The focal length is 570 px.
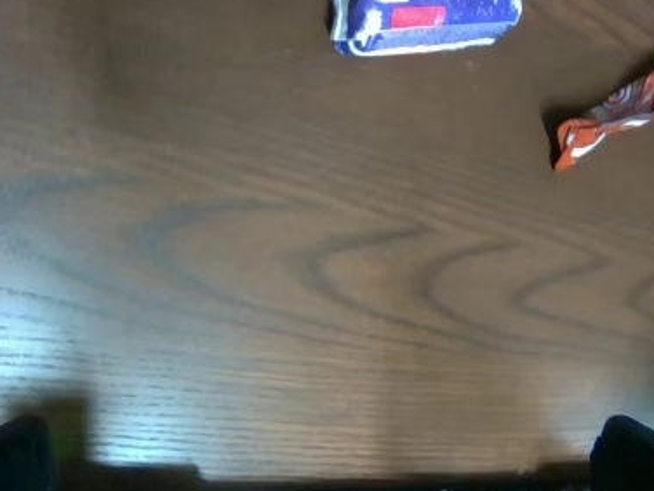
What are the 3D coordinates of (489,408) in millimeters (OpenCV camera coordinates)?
(138, 139, 482)

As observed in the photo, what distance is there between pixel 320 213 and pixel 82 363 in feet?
0.594

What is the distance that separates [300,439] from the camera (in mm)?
412

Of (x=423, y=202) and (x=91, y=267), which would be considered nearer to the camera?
(x=91, y=267)

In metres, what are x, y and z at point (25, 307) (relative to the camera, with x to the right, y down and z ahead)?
(-0.177, 0.036, 0.326)

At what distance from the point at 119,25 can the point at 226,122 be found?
8.3cm

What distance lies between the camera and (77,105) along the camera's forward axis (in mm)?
324

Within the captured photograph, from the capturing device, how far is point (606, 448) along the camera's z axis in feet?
0.302

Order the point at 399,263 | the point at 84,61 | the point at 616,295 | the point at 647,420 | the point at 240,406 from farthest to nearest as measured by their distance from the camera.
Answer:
the point at 647,420 → the point at 616,295 → the point at 399,263 → the point at 240,406 → the point at 84,61

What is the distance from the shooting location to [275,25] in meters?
0.364

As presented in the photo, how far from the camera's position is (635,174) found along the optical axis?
516 millimetres

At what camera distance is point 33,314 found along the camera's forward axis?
329 millimetres

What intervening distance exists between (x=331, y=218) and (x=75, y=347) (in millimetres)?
185

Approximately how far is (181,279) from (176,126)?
9.6 cm

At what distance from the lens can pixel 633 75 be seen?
49.8cm

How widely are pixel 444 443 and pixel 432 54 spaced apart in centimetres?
30.8

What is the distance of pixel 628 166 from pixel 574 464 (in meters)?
0.281

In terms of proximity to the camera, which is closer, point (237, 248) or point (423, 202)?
point (237, 248)

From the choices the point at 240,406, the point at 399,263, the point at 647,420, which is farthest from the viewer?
the point at 647,420

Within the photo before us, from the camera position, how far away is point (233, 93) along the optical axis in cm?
35.9

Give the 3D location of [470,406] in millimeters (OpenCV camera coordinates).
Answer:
(119, 134, 473)

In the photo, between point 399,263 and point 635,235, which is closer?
point 399,263

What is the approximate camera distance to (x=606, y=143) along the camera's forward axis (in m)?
0.496
